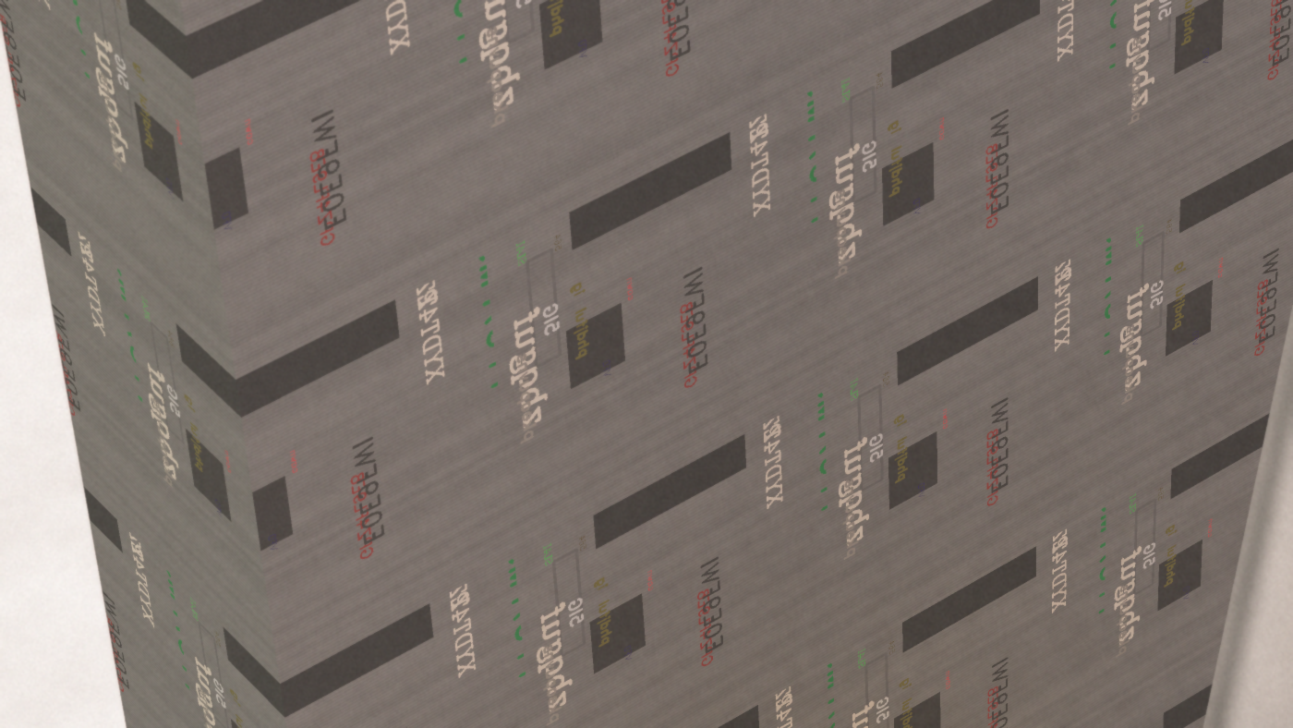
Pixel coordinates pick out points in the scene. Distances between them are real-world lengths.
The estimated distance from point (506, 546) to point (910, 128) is 8.9 cm.
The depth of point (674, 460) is 70.6 cm.
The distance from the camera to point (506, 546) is 69.2 cm.
